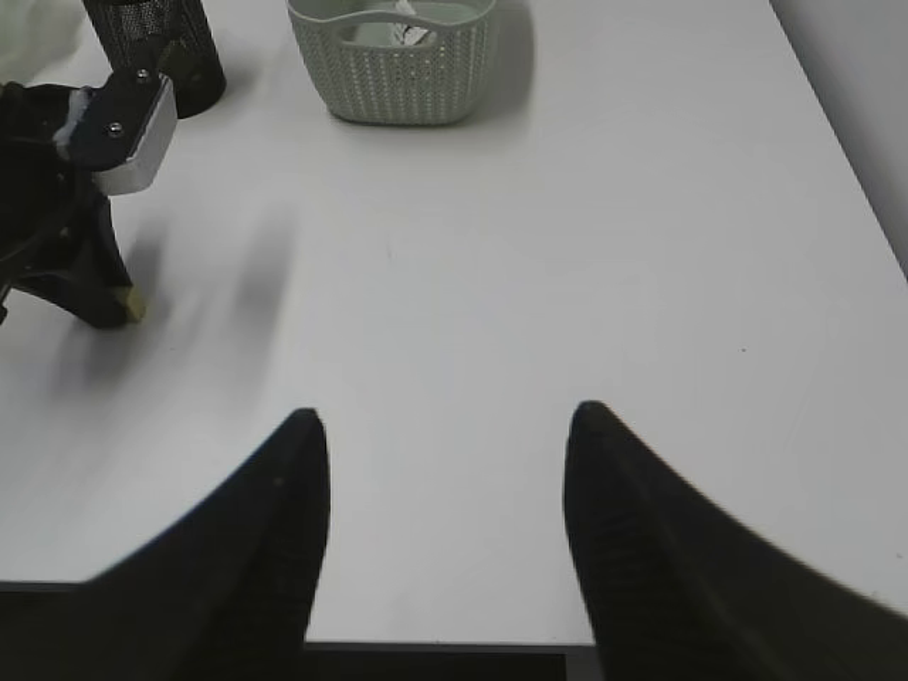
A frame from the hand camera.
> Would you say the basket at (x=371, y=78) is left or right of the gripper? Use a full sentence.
From the hand's current position, the basket at (x=371, y=78) is to the left.
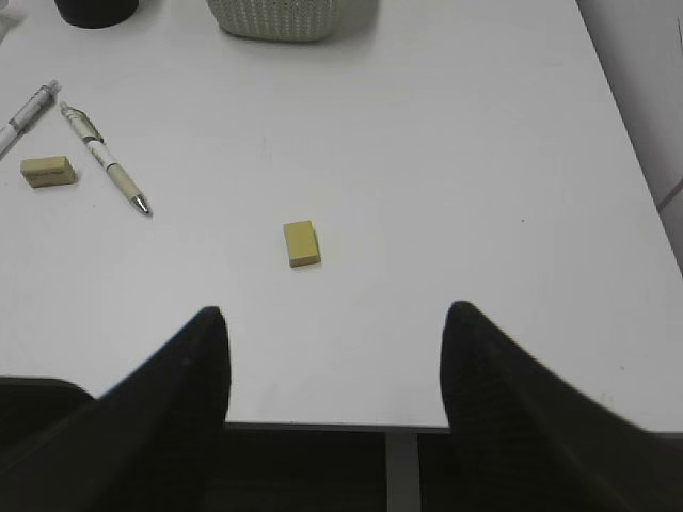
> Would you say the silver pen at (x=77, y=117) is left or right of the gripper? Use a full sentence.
From the hand's current position, the silver pen at (x=77, y=117) is to the left.
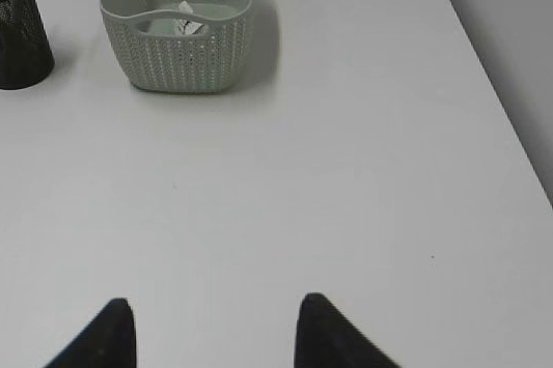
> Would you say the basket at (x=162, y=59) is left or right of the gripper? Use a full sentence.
From the hand's current position, the basket at (x=162, y=59) is to the left.
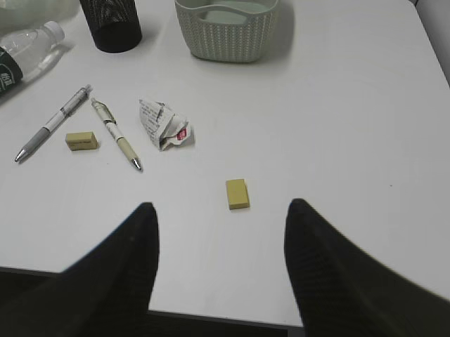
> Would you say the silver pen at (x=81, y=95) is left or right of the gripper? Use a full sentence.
From the hand's current position, the silver pen at (x=81, y=95) is to the left.
